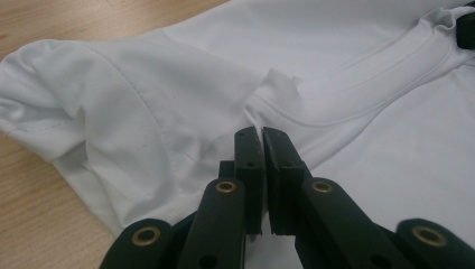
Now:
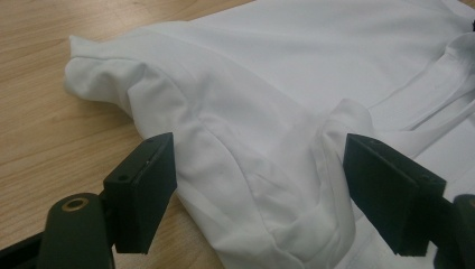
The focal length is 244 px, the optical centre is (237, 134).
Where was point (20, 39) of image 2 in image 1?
out of view
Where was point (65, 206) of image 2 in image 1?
on the gripper
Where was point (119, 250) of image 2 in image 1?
on the gripper
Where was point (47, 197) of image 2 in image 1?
out of view
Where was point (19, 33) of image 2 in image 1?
out of view
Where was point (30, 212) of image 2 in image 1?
out of view
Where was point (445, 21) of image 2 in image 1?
out of view
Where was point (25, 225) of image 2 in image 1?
out of view
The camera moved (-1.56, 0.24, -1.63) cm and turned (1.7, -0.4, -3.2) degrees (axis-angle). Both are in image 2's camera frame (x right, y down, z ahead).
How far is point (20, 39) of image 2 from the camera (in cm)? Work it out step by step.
Same point in image 1: out of view, so can't triangulate
Depth ≈ 15.0 cm
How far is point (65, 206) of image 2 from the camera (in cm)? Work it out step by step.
Same point in image 1: it moves with the camera, so can't triangulate
Depth ≈ 6.0 cm
